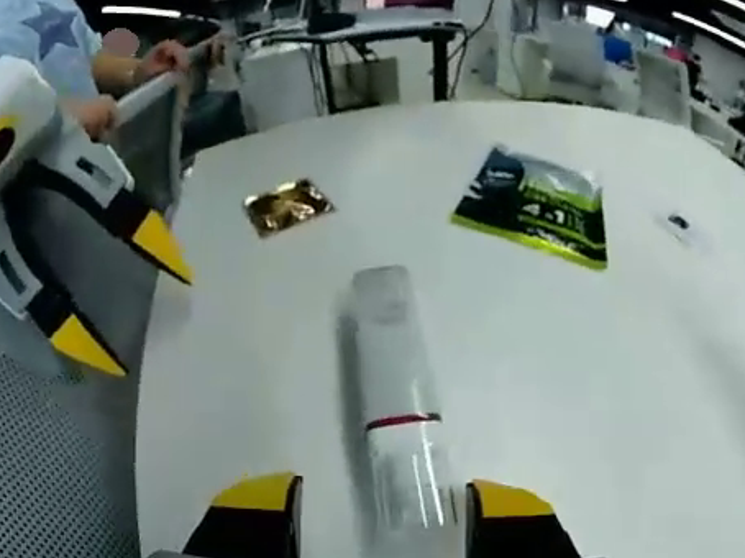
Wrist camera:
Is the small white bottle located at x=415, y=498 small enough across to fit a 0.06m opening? Yes.
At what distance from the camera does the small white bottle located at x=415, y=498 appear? 0.102m.
